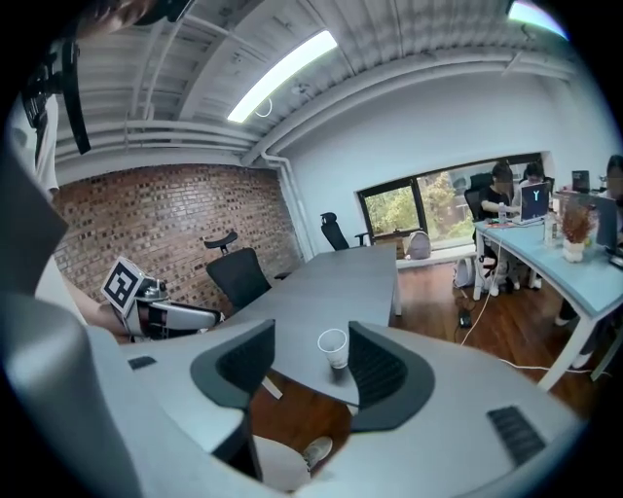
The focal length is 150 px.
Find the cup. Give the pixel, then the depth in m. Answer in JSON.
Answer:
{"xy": [334, 346], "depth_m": 0.346}

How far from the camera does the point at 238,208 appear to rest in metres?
1.973

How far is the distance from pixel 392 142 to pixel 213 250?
9.312ft

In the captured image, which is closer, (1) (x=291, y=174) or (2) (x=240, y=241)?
(2) (x=240, y=241)

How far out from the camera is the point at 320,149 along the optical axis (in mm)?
2187

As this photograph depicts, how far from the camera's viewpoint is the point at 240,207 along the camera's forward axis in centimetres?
201.8

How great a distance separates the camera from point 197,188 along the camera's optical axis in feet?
4.947

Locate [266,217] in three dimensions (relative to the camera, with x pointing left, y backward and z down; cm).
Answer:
(77.8, -238.2, -51.9)

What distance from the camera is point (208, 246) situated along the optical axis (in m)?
1.157

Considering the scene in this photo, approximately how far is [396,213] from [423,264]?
888 mm

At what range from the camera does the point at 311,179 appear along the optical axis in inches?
95.94

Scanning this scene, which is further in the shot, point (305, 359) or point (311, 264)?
point (311, 264)

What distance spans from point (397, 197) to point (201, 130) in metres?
2.837

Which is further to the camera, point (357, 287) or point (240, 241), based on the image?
point (240, 241)

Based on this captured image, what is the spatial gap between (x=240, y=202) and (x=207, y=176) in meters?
0.603

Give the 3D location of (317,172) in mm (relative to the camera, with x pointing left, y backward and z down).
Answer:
(-95, -2350, -1299)

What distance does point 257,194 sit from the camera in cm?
229.3

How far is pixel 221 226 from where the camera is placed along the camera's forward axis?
5.717 feet
